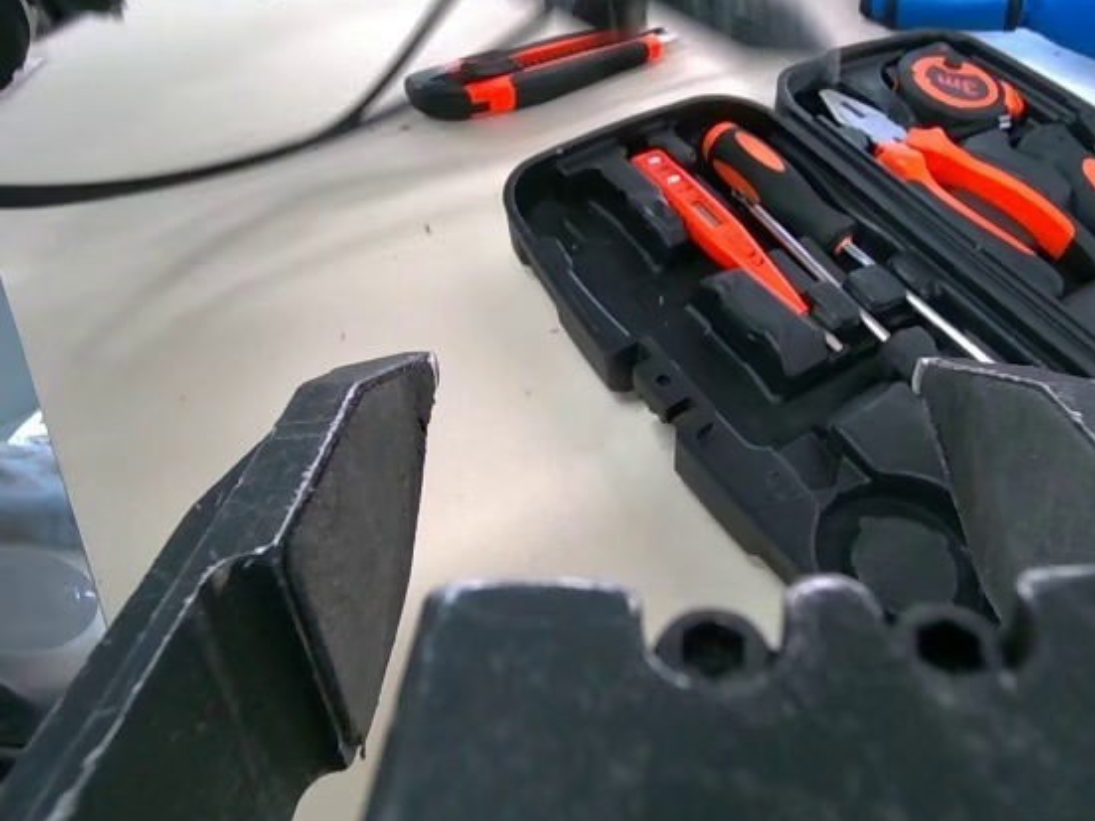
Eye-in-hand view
If someone behind the camera can't find the orange-and-black utility knife at pixel (491, 82), should I say check to the right or left of the orange-and-black screwdriver at pixel (718, 231)?
(A) right
(B) left
=> (B)
Could the gripper sweep through the whole left half of the photo and hit the orange-and-black screwdriver at pixel (718, 231)?
(A) yes
(B) no
=> (B)
